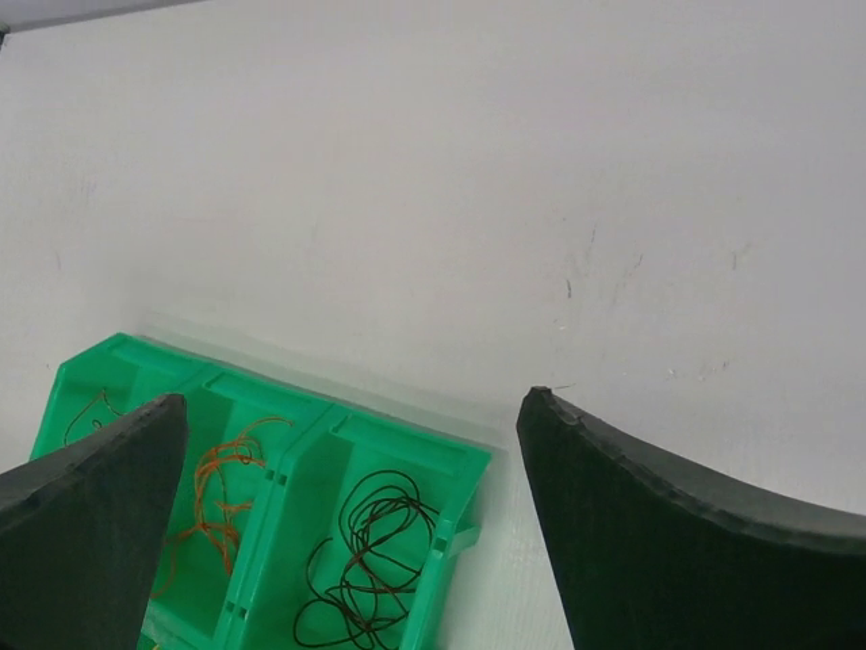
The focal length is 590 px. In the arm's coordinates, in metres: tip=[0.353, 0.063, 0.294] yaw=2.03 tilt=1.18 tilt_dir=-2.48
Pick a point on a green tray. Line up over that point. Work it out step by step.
Green tray: pixel (215, 612)
Where the gripper would land: (534, 450)
Error right in the picture: about -0.223 m
Error up in the picture: about -0.113 m
Picture right, in the arm's axes = (cos(yaw), sin(yaw)) = (cos(2.03), sin(2.03)) = (-0.443, 0.896)
Picture up, in the arm's axes = (-sin(yaw), cos(yaw)) = (-0.896, -0.443)
Move = error right * picture right + error up * picture up = -0.223 * (-0.443, 0.896) + (-0.113) * (-0.896, -0.443) = (0.200, -0.150) m
Target = tip + move = (0.353, 0.063) + (0.200, -0.150) = (0.553, -0.087) m
Length of the move = sqrt(0.200^2 + (-0.150)^2) = 0.250 m
Already lined up (within 0.02 m)? 0.250 >= 0.02, so no
